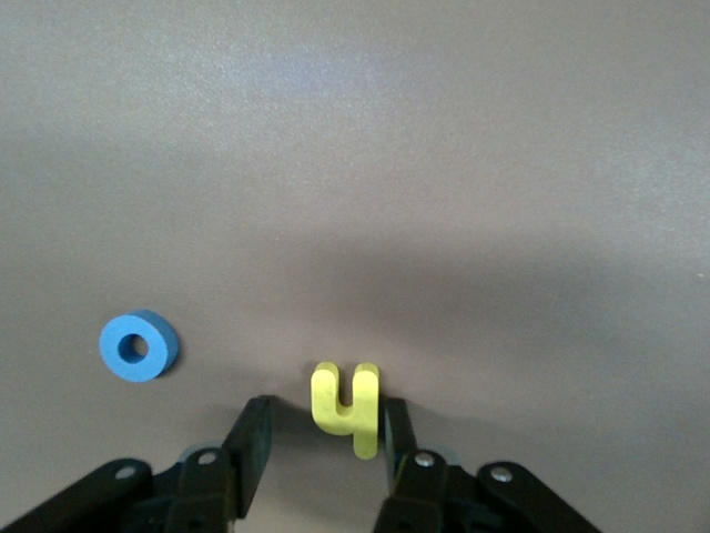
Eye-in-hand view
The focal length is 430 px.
The surface at x=653, y=291 and the surface at x=517, y=101 are eight centimetres apart.
Measured from the camera, the surface at x=517, y=101 is thirteen centimetres away.
Judging by eye, the surface at x=626, y=398 is fifteen centimetres from the camera.
The surface at x=626, y=398 and the surface at x=419, y=348 are seven centimetres apart.
